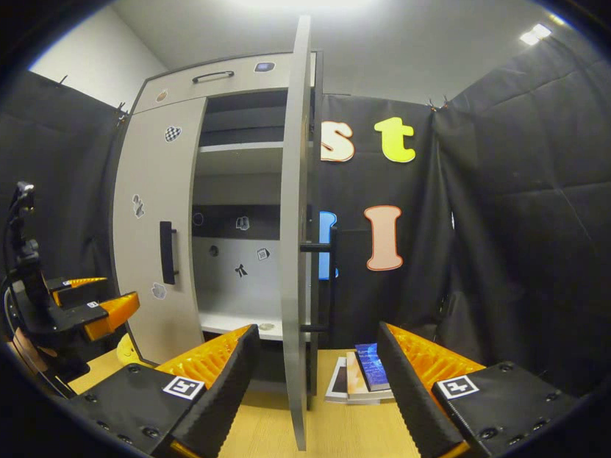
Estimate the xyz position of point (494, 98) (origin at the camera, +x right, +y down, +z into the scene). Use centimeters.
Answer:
(28.4, -23.0, 21.4)

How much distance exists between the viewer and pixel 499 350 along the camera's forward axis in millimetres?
213

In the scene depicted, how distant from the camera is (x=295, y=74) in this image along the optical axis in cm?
7.9

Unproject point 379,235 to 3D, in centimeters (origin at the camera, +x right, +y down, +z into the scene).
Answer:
(13.0, 1.3, 40.2)

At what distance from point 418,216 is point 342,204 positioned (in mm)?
145

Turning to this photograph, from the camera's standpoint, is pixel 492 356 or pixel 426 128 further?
pixel 426 128

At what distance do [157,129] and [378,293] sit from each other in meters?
0.433

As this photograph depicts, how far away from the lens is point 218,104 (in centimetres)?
19.9

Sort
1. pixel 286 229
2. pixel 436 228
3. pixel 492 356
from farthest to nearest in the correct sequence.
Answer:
pixel 436 228 > pixel 492 356 > pixel 286 229

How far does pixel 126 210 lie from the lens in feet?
0.600

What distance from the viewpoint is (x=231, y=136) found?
0.277m

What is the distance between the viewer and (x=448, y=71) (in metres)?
0.483

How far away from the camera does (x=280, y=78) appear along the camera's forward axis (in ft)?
0.587

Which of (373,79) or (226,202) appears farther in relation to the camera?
(373,79)

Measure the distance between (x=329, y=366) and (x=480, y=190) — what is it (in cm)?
38.7

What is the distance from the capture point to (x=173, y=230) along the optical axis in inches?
6.94

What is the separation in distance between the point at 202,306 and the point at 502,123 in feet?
1.601

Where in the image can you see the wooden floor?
(259, 437)
